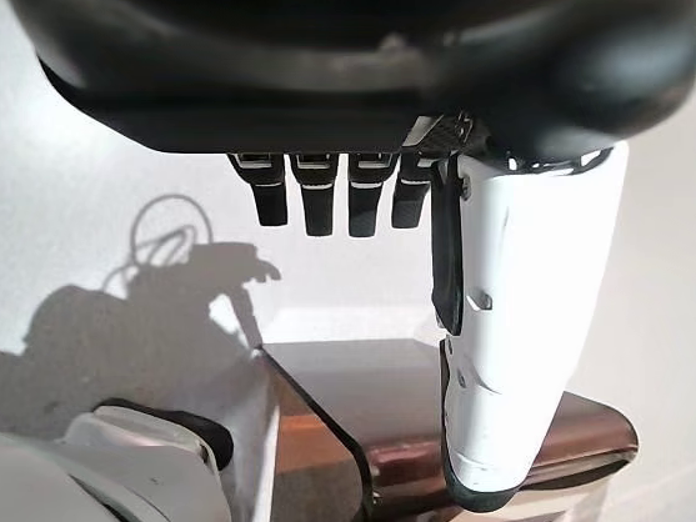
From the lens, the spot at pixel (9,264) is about fifty-three centimetres away.
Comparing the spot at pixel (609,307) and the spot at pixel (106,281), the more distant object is the spot at pixel (609,307).
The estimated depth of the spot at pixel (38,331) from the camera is fifty-three centimetres.
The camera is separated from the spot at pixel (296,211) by sixty-nine centimetres.
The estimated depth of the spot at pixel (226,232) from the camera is sixty-five centimetres.
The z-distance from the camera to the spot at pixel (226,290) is sixty-four centimetres.
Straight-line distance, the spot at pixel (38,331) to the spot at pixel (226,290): twenty-five centimetres.
